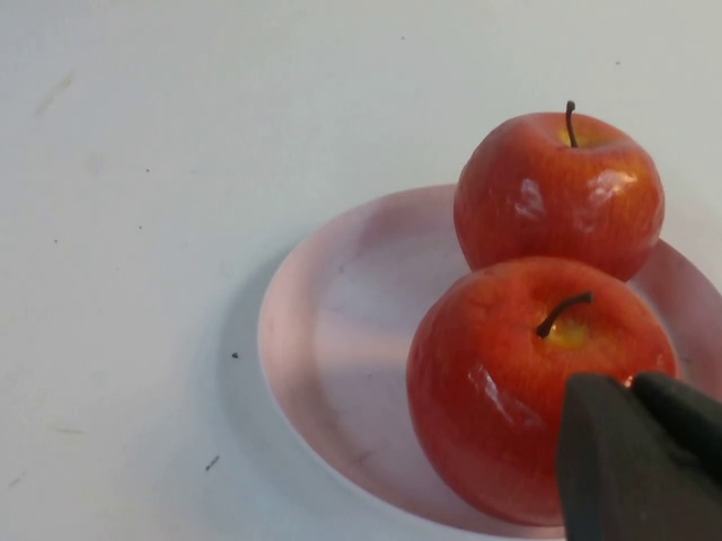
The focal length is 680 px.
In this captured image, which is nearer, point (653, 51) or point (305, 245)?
point (305, 245)

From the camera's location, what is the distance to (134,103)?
42.3cm

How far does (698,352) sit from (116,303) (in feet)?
0.786

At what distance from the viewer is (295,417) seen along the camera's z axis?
24.6 cm

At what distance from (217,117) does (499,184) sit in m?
0.219

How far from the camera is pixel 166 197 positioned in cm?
35.3

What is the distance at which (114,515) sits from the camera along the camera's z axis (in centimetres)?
22.8

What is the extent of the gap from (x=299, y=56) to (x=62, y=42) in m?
0.168

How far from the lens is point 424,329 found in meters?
0.209

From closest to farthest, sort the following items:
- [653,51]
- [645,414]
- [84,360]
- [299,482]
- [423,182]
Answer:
[645,414]
[299,482]
[84,360]
[423,182]
[653,51]

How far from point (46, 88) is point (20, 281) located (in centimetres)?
18.3

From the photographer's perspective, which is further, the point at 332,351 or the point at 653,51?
the point at 653,51

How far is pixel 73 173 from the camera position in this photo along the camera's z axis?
36.9 centimetres

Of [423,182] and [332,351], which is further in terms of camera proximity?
[423,182]

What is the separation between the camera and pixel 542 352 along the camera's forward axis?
18.6 cm

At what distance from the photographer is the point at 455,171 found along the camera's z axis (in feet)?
1.229

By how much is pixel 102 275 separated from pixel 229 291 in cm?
5.9

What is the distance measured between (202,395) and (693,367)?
189 mm

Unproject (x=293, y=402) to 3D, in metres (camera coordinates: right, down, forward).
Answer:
(-0.023, 0.043, 0.253)

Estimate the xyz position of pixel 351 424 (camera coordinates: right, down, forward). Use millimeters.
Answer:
(-2, 51, 252)

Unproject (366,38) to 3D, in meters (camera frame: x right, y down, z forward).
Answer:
(0.006, -0.179, 0.497)

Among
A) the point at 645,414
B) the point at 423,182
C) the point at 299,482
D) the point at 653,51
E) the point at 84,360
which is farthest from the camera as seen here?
the point at 653,51

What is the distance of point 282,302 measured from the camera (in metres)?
0.282
